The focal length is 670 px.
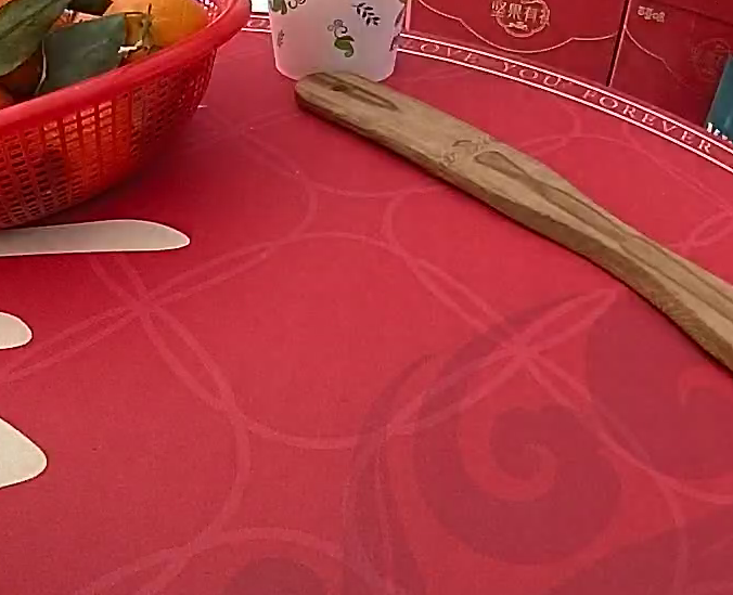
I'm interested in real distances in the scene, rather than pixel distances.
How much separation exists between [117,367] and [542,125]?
0.620 feet

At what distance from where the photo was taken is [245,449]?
132mm

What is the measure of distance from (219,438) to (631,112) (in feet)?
0.792

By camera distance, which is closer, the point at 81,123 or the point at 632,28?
the point at 81,123

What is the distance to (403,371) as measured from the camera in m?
0.152

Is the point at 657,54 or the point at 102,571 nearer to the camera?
the point at 102,571

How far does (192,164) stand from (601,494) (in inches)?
6.30

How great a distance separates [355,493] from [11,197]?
122 millimetres

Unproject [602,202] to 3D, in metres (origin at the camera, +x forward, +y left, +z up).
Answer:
(0.217, -0.080, 0.035)

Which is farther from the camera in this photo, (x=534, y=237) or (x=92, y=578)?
(x=534, y=237)

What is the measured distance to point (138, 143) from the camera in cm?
18.3

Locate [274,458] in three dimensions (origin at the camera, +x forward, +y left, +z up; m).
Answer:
(0.131, 0.019, -0.033)

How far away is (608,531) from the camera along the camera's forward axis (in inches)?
4.89

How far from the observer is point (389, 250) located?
0.604 ft

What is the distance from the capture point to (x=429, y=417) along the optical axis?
142mm

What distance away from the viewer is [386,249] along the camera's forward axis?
185mm

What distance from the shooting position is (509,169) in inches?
8.21
